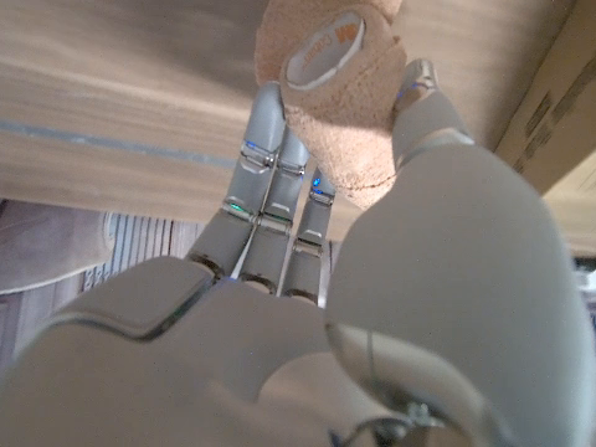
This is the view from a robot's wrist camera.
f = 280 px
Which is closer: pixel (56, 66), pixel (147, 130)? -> Pixel (56, 66)
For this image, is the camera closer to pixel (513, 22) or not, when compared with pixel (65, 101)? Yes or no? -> Yes
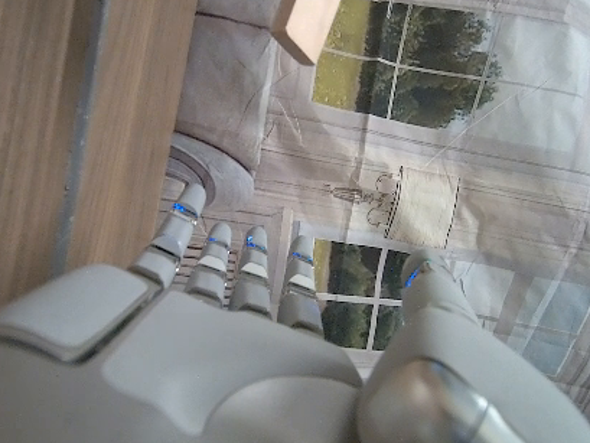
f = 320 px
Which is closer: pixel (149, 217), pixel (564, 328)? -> Pixel (149, 217)
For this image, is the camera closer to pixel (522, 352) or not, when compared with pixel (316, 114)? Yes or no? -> No
